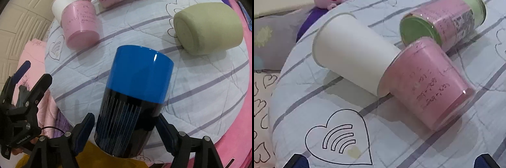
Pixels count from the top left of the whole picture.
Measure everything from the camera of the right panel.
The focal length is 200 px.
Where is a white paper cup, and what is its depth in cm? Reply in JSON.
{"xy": [355, 54], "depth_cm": 18.8}
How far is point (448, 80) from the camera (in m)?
0.159
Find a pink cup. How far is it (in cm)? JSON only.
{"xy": [430, 83], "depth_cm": 16.1}
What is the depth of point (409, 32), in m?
0.237
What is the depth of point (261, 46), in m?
0.829
